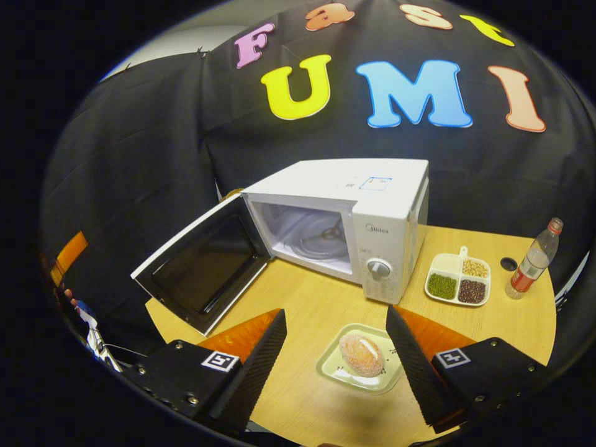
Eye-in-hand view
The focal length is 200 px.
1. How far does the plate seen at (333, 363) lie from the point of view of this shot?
around 10.9 inches
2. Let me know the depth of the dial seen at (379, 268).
around 11.4 inches
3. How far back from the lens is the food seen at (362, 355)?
around 9.6 inches
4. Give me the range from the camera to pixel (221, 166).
around 36.5 inches
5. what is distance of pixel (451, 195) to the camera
around 19.4 inches
